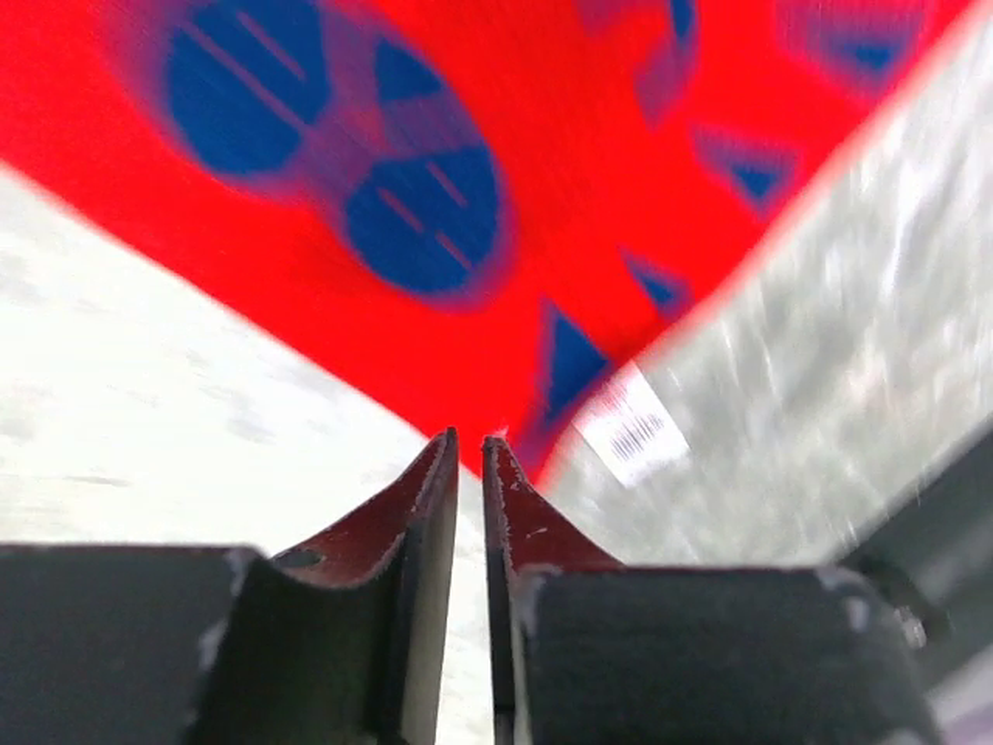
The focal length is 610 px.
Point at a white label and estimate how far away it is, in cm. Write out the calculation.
Location: (626, 422)
Edges: (596, 451), (663, 406)
Span in the image = sqrt((663 - 596)^2 + (451 - 406)^2) = 81 px
Actual span ≈ 3.0 cm
Distance from the camera = focal length * actual span / span in the image = 610 * 3.0 / 81 = 22.6 cm
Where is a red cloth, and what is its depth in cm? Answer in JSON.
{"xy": [467, 200], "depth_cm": 18.1}
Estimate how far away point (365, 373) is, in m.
0.200
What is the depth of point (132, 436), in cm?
19.8
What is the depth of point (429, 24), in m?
0.159
